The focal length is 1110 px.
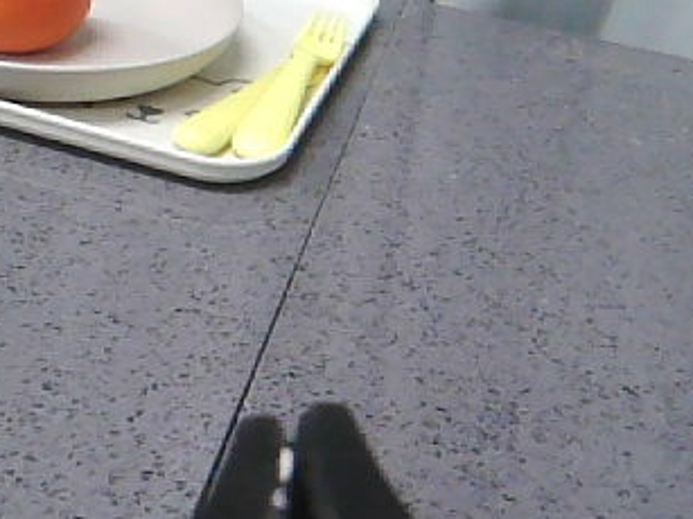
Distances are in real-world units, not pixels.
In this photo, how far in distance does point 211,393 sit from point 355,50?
312 mm

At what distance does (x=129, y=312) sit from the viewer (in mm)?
370

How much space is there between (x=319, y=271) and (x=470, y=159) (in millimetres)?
136

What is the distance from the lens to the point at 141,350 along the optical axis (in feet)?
1.162

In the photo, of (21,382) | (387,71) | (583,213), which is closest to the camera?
(21,382)

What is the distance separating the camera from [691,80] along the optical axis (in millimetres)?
662

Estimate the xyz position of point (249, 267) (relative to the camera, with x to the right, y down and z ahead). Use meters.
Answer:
(-0.036, 0.003, 0.408)

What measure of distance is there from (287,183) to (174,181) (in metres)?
0.048

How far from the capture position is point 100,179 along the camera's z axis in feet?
1.448

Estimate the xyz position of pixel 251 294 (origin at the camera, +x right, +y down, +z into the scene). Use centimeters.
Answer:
(-3.4, 1.2, 39.3)

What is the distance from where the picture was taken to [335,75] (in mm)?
547

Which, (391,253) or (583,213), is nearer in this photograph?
(391,253)

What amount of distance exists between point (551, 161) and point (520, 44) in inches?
5.99

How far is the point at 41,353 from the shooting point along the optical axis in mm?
345

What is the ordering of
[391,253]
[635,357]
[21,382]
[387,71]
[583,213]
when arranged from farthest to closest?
[387,71], [583,213], [391,253], [635,357], [21,382]

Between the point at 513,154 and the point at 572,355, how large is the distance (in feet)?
0.508

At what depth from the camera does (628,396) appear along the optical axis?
15.24 inches

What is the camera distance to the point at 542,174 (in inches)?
20.50

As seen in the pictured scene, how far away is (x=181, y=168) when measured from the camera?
0.444 m

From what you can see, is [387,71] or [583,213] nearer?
[583,213]

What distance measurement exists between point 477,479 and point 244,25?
0.341 meters

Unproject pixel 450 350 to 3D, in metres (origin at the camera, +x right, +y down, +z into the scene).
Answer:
(0.036, 0.031, 0.389)
